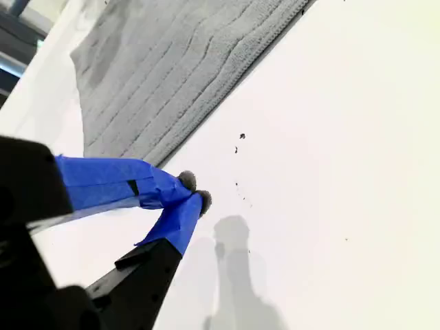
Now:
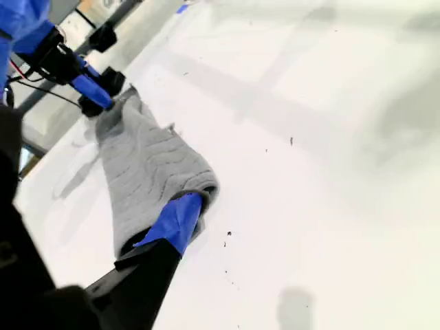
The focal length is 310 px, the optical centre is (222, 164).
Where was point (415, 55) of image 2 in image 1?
out of view
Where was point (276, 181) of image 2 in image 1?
[315, 61]
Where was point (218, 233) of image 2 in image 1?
[228, 135]
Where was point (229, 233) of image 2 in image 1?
[242, 135]
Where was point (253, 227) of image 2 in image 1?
[275, 127]
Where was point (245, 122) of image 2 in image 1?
out of view
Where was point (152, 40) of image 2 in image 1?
out of view
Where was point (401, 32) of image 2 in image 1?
out of view
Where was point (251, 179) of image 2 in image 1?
[277, 60]
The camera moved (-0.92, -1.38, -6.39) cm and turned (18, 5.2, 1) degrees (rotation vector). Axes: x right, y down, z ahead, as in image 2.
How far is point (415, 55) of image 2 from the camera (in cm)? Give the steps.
Match in image 1: out of view, so can't triangulate
Estimated depth ≈ 21.4 cm
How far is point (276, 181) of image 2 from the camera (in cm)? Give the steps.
Match in image 1: (315, 61)
Lens distortion: small
With the camera's turn undone = (315, 61) rotated by (-18, -5.2, -1) degrees = (280, 162)
Parallax in y = 162 - 181 = -19 px
Pixels from centre = 162 - 164 = -2 px
Depth = (focal length · move down - pixels from centre · move ahead) / parallax = (310 · (-1.38) - (-2) · (-6.39)) / (-19) = (-427.8 - 12.78) / (-19) = -440.58 / (-19) = 23.2 cm
